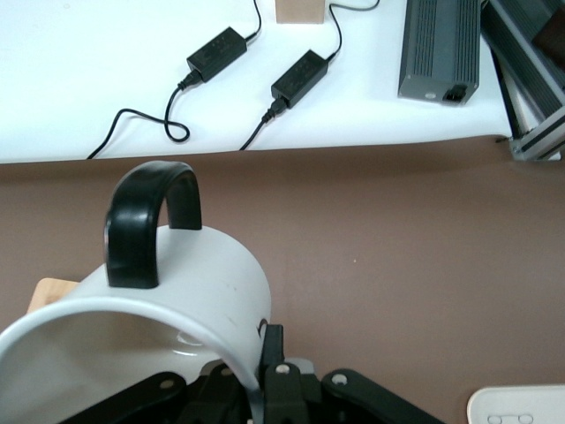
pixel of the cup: [150, 328]
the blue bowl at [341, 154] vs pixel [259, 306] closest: not in the image
